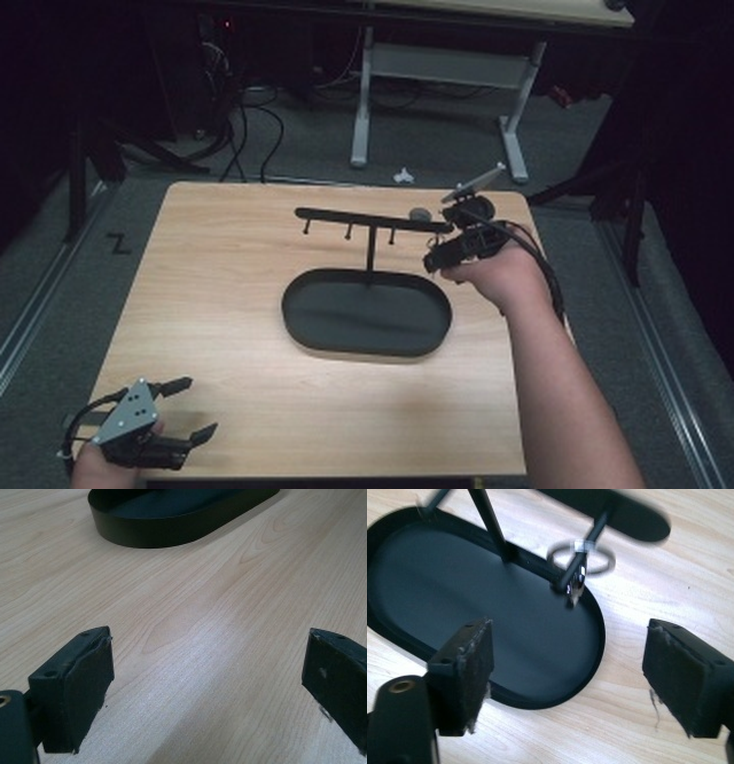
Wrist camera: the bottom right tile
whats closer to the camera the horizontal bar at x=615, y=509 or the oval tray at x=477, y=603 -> The nearer one is the horizontal bar.
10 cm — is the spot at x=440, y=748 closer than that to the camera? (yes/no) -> No
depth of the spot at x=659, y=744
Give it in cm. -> Roughly 27 cm from the viewpoint.
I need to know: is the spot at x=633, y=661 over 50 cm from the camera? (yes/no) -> No
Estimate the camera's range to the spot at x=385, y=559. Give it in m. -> It's about 0.30 m away.
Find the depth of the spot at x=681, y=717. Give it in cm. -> 8 cm, roughly.
